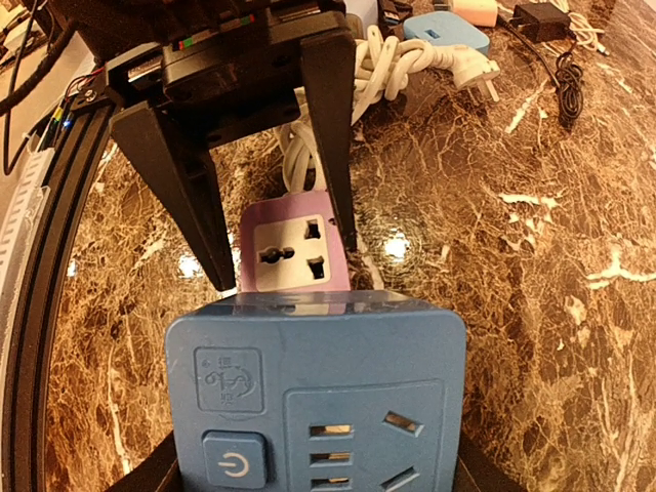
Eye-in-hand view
camera depth of the point at column 548, row 343: 0.148m
sensor-to-point at column 384, row 214 distance: 0.193m
farther target (the point at column 495, row 424, the point at column 115, row 124): The point at column 495, row 424
the point at column 491, row 315 depth from viewpoint: 0.161m
range the point at column 384, row 214 to the point at column 132, row 476: 0.171m
depth of the point at column 132, row 476: 0.055m
depth of the point at column 11, row 277: 0.222m
straight-line distance the point at column 495, row 424 to the point at column 115, row 124: 0.206m
